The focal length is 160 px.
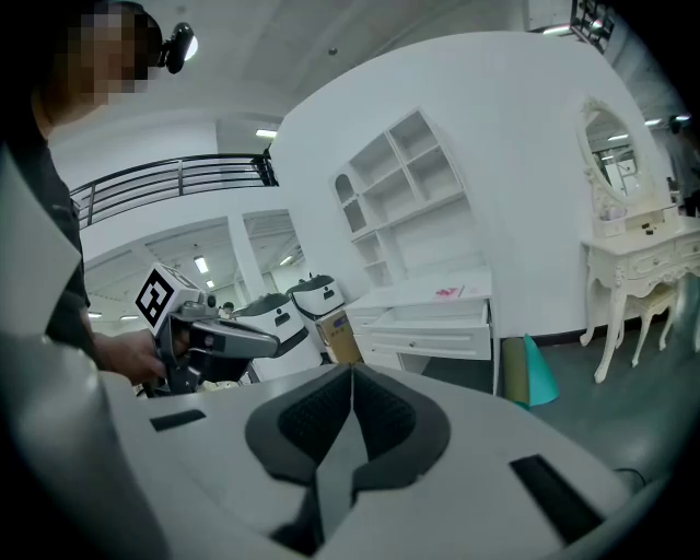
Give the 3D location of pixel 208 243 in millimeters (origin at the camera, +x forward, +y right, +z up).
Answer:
(2628, -2814, 744)

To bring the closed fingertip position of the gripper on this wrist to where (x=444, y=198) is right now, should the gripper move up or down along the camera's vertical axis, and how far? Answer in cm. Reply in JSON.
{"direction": "up", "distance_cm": 56.3}

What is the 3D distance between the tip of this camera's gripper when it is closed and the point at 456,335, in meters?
0.598

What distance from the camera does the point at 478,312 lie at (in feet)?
2.293

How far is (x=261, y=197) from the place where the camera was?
233.3cm

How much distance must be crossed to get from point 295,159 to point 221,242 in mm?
2258

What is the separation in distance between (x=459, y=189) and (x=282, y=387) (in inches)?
45.62

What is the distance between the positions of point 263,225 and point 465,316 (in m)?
3.617

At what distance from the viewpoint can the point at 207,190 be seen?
1.864 m

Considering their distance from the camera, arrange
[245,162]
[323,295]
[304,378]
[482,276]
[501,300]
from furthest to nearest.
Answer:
[245,162] > [323,295] > [501,300] > [482,276] > [304,378]

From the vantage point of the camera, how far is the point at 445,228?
1140 millimetres

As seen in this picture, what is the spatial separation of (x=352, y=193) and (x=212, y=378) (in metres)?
1.492

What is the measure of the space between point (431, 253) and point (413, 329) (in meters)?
0.866

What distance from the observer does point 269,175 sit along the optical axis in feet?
8.690

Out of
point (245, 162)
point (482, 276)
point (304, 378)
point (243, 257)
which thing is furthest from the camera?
point (245, 162)

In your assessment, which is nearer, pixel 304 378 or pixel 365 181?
pixel 304 378

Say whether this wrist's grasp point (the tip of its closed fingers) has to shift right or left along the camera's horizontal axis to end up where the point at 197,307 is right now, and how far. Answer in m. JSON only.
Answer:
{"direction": "left", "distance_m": 0.192}

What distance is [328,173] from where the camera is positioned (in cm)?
174.2

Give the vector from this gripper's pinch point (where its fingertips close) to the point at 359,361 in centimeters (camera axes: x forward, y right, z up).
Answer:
(154.9, 9.7, -80.5)

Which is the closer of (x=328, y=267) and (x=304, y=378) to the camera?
(x=304, y=378)

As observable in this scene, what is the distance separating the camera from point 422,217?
4.055 feet

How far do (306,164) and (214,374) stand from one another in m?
2.501

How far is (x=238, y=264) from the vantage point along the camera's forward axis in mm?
2020

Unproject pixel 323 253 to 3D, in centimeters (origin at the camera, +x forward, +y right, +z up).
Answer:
(228.3, -38.9, 39.0)

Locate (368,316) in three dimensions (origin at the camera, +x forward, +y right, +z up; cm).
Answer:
(115.5, 12.2, -25.4)

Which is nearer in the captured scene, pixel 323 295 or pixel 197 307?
pixel 197 307

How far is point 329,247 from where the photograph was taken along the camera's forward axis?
7.030 feet
